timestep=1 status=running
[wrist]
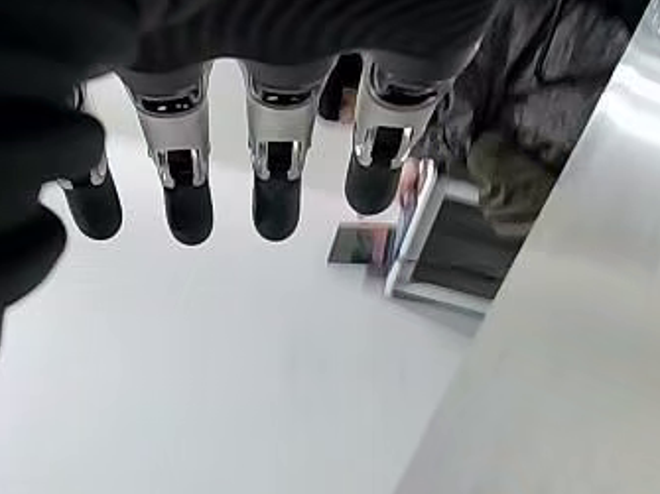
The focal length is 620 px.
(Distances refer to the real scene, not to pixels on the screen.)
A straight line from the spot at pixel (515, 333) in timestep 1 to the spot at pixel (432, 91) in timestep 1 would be 17 in long.
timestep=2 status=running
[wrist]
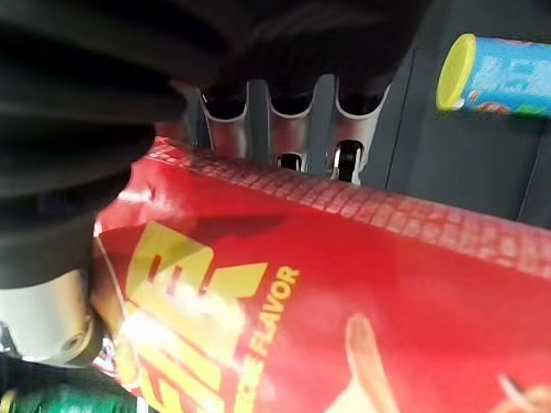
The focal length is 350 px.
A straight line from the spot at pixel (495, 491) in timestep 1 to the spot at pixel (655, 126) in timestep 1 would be 10 in long.
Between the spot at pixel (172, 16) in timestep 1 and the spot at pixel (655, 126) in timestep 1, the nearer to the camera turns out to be the spot at pixel (172, 16) in timestep 1.
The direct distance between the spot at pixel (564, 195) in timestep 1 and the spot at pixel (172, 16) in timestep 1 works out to 20 in.
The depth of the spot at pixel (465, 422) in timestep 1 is 23 in.
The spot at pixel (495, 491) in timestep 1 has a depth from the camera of 18 in.
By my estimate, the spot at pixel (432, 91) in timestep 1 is 5 in from the camera.
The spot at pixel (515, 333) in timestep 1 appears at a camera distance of 21 in.
